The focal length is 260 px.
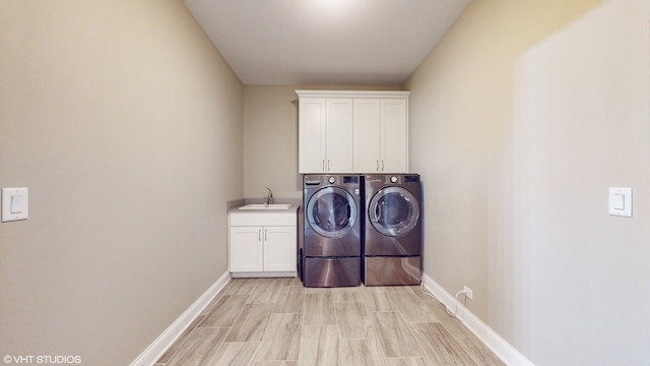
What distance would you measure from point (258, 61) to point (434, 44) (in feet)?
6.24

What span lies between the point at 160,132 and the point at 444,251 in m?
2.55

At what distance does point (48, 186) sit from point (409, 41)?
285 cm

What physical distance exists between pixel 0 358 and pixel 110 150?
86 centimetres

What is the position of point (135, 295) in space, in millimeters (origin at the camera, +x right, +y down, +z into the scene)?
(-1084, 642, 1492)

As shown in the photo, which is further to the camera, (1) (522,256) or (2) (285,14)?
(2) (285,14)

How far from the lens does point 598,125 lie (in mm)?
1127

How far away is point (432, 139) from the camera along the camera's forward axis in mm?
2777

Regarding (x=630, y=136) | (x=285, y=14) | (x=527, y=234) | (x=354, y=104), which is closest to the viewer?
(x=630, y=136)

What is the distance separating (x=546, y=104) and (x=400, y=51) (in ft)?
5.75

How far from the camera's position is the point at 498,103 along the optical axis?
174 cm

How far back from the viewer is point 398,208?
2.98 m

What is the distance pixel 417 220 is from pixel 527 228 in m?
1.44

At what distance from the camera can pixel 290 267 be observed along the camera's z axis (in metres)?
3.15

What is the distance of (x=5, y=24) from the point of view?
0.87m

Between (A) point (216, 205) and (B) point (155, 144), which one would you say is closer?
(B) point (155, 144)

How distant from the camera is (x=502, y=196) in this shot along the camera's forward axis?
1707 mm

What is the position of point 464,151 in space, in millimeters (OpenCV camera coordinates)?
(1151, -255, 2150)

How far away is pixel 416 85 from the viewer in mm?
3184

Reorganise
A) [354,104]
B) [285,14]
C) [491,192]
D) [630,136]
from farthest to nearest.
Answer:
[354,104] > [285,14] > [491,192] > [630,136]

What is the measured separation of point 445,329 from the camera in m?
2.03

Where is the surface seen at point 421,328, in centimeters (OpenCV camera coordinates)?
(76, 114, 204)

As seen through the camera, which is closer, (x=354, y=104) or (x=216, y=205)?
(x=216, y=205)
